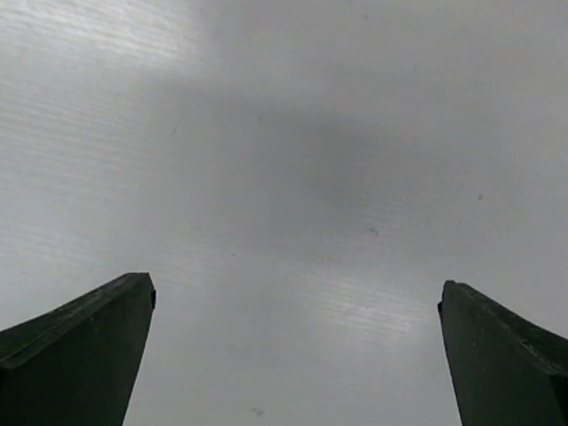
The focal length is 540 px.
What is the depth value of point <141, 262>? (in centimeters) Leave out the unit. 34.6
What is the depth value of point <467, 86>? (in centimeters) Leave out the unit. 33.5
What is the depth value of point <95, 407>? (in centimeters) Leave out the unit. 11.5
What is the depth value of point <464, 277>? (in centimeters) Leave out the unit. 37.7
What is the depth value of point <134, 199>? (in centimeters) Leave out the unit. 33.3
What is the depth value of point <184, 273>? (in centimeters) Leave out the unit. 35.2
